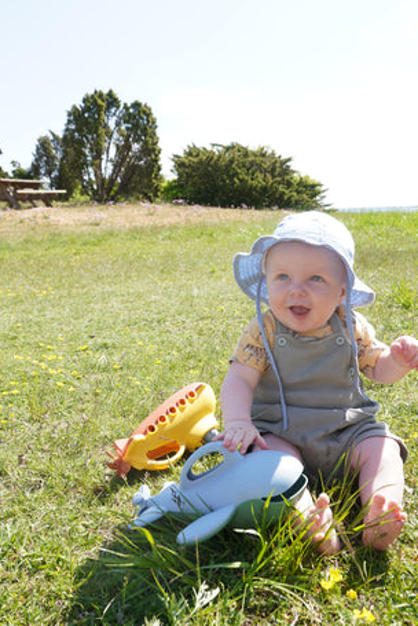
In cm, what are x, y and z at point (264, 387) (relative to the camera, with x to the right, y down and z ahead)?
(23, 31, 225)

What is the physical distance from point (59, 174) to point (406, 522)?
32225mm

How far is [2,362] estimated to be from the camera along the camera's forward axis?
13.0ft

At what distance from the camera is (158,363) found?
12.6 ft

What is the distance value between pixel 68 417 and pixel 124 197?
28.9 meters

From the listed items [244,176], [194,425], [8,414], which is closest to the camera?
[194,425]

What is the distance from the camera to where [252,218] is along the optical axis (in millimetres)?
16781

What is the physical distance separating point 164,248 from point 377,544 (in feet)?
30.4

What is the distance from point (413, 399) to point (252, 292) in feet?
3.95

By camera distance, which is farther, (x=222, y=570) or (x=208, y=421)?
(x=208, y=421)

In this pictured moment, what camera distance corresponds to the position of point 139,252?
10.1 meters

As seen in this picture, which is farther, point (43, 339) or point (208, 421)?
point (43, 339)

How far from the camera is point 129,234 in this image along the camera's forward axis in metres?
12.5

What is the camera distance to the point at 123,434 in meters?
2.74

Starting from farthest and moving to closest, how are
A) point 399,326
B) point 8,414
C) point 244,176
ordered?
point 244,176 → point 399,326 → point 8,414

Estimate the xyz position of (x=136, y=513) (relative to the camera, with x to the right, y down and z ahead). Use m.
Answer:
(-0.28, 0.77, 2.05)

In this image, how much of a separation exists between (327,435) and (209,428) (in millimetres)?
633

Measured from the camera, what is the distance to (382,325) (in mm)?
4379

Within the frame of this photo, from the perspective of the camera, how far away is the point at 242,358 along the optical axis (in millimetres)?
2200

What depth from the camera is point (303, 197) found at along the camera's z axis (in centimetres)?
2579

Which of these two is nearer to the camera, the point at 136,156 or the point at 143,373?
the point at 143,373

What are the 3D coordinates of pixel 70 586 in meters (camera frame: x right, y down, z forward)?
(-0.43, 0.85, 1.64)

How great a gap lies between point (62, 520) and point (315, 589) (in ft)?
3.22
